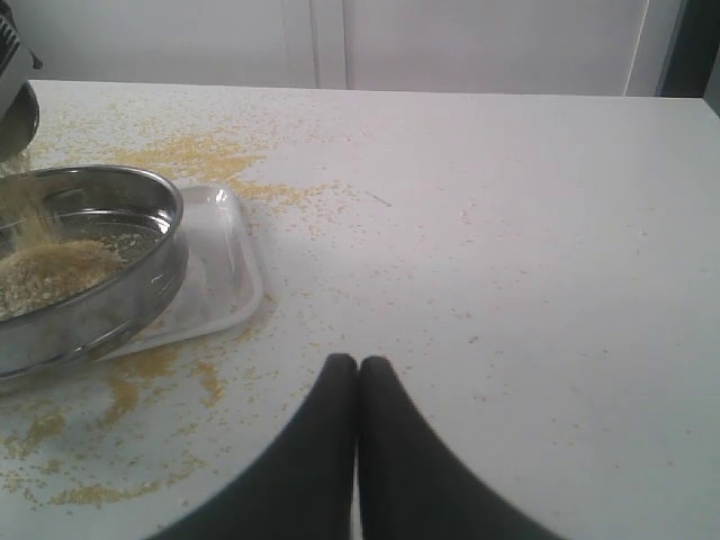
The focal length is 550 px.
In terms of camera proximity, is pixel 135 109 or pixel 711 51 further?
pixel 711 51

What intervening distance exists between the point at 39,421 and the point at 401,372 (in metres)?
0.20

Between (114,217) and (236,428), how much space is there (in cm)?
23.3

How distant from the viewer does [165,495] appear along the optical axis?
0.28 metres

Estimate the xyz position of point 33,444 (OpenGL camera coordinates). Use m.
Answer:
(-0.175, -0.106, -0.300)

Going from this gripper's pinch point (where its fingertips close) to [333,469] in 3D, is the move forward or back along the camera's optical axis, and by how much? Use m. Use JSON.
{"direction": "back", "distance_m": 0.046}

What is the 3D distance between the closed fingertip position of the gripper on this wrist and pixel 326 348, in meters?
0.23

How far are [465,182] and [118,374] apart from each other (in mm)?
328

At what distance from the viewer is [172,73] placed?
1.08 m

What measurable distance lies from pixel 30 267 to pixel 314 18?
0.76 metres

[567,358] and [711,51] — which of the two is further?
[711,51]

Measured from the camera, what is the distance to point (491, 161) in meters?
0.54

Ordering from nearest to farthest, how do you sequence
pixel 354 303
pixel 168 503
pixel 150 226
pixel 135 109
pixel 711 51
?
pixel 168 503 → pixel 354 303 → pixel 150 226 → pixel 135 109 → pixel 711 51

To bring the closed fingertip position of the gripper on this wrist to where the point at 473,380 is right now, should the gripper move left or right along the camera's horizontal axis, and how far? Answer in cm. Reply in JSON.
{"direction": "right", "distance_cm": 6.7}

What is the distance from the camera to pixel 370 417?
3.58 inches

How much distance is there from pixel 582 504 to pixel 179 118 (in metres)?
0.57

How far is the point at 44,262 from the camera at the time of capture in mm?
403

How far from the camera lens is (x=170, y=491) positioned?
0.28 meters

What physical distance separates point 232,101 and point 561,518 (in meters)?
0.58

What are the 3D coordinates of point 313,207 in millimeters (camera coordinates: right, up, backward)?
(-40, 35, -488)

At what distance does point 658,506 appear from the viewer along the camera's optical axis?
0.862 ft

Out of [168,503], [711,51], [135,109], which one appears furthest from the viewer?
[711,51]

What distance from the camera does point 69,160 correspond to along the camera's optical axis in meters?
0.57

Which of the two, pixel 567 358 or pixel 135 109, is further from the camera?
pixel 135 109

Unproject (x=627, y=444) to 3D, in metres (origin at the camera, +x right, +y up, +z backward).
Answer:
(0.139, -0.102, -0.289)

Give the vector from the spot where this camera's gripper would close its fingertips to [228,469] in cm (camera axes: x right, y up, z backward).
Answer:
(-6.6, -8.1, -16.5)

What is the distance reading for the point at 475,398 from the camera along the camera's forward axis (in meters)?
0.32
